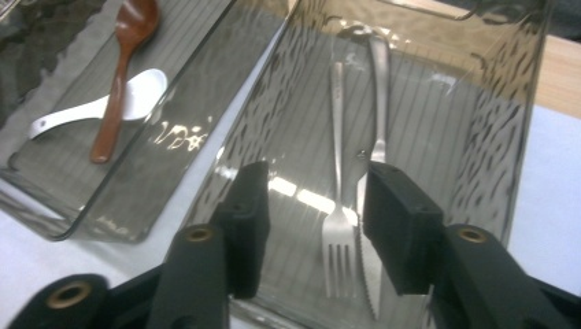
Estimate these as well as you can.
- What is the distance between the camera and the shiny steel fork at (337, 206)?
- Around 22.9cm.
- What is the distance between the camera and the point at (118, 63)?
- Around 26.0cm.
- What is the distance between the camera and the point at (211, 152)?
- Around 25.0cm.
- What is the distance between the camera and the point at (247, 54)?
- Around 24.9cm.
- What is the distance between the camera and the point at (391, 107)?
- Around 25.3cm.
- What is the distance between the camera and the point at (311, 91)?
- Around 26.2cm.
